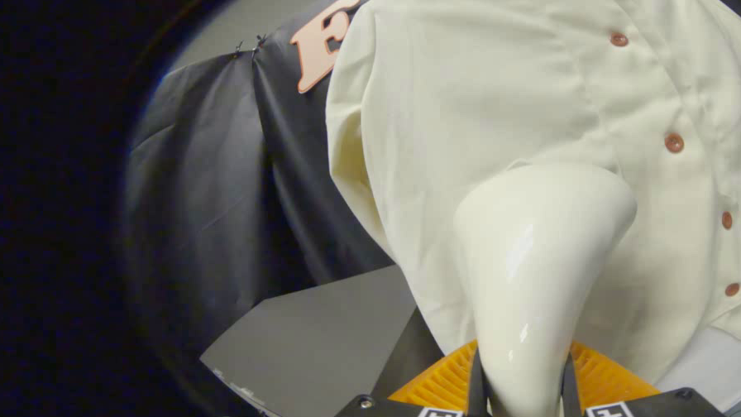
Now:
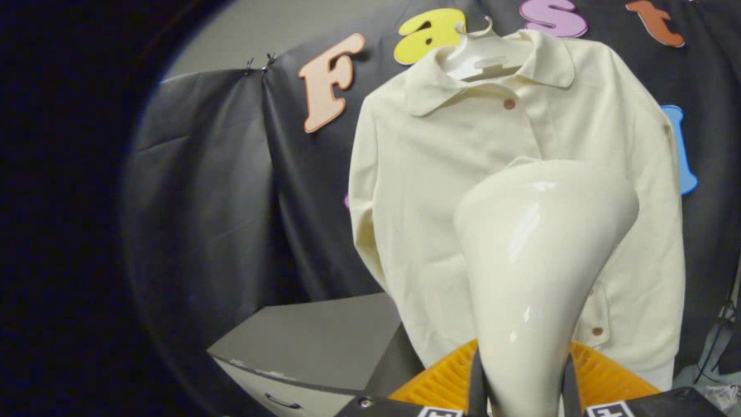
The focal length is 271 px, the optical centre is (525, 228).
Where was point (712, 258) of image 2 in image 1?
out of view
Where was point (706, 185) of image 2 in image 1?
out of view
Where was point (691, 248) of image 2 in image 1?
out of view
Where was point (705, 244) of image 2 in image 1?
out of view
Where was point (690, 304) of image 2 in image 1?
out of view
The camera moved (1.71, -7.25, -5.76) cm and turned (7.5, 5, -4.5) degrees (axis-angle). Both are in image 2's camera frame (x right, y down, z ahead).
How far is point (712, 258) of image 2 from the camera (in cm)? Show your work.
In image 1: out of view, so can't triangulate
Depth by eye ~ 72.2 cm
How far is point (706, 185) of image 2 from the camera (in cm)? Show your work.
In image 1: out of view, so can't triangulate
Depth by eye ~ 66.8 cm
